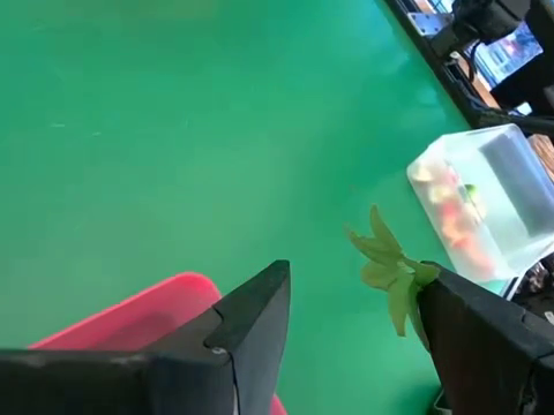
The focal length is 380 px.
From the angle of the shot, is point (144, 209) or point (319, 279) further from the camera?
point (319, 279)

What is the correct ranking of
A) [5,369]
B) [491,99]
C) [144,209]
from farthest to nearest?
[491,99]
[144,209]
[5,369]

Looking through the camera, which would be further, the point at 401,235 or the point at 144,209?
the point at 401,235

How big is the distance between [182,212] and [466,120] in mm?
541

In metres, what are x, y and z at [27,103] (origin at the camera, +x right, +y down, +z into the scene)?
(-0.182, -0.076, 0.288)

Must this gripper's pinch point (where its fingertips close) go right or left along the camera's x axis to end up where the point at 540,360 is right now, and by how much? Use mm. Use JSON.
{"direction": "right", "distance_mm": 21}

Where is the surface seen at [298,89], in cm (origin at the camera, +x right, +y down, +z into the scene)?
(2.6, -13.9, 44.0)

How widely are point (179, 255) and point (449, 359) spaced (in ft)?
0.807

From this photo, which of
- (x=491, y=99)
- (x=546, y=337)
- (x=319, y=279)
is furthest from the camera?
(x=491, y=99)

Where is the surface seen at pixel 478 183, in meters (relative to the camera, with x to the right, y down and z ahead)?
(0.315, -0.037, 0.558)

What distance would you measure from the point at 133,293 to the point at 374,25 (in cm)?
54.2

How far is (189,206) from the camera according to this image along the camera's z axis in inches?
12.46

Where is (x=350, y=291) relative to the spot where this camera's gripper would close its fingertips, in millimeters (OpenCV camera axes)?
(53, 62, 255)

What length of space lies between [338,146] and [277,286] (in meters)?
0.368

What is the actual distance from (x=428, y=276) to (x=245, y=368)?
0.165 ft

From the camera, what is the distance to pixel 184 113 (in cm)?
35.0

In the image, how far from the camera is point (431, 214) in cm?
46.9

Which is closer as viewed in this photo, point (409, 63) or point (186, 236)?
point (186, 236)

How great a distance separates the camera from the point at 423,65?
626 mm

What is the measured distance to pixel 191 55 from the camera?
1.249 ft

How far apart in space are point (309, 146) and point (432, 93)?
315mm

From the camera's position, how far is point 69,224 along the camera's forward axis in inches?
10.58

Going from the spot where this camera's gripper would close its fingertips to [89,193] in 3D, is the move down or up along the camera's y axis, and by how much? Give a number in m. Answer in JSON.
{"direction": "up", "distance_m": 0.031}

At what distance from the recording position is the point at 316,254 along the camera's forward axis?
0.360 m

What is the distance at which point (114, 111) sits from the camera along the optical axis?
0.318 m

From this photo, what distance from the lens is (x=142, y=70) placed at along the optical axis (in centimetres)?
34.6

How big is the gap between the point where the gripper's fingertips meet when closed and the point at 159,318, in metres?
0.149
